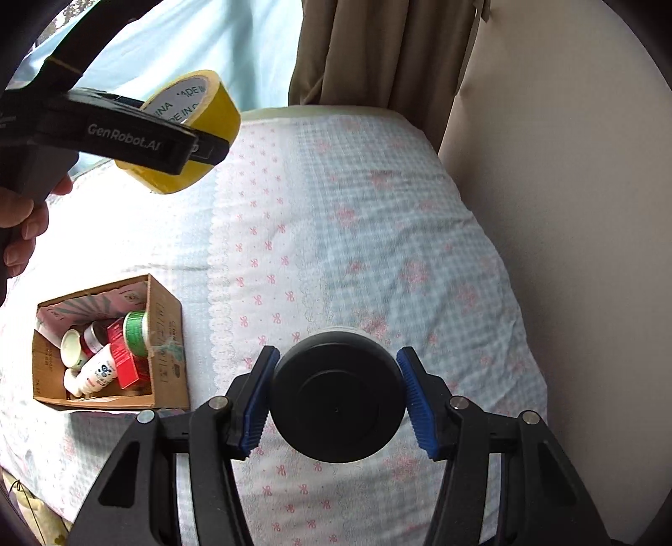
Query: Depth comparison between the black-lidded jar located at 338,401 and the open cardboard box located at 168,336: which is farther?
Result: the open cardboard box
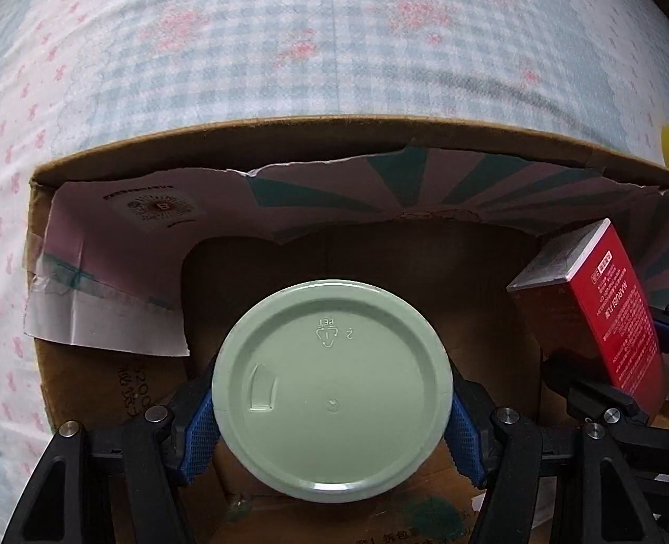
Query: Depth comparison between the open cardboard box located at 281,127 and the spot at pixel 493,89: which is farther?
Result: the spot at pixel 493,89
